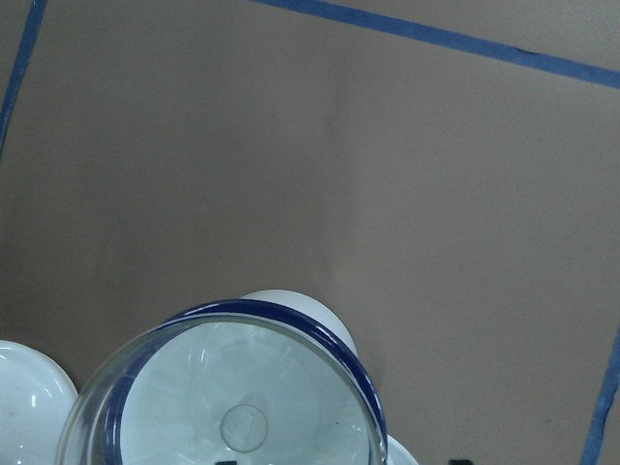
**Could you estimate how far the spot at (507, 76) is from the camera?**
About 0.267 m from the camera.

**How far is the spot at (591, 100) from me, looking through this camera?**
0.264 m or so.

**distance from camera to the spot at (462, 87)?**
It's about 0.269 m away.

